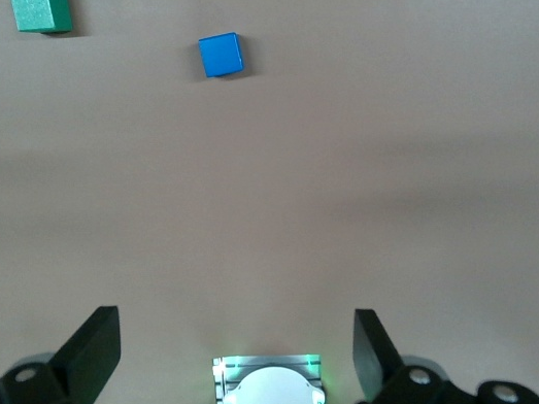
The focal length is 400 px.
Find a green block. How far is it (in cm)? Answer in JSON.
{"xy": [41, 9], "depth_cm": 49.7}
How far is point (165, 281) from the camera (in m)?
0.674
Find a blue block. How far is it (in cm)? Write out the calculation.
Position in the image: (220, 48)
Opposite edges: (217, 35), (225, 74)
Size in the image = √((225 - 217)² + (74 - 35)²) = 40 px
Physical size ≈ 5.1 cm
Depth = focal length · physical size / size in the image = 400 · 5.1 / 40 = 51.0 cm
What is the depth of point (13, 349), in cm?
71.1
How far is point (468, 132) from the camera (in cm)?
60.5
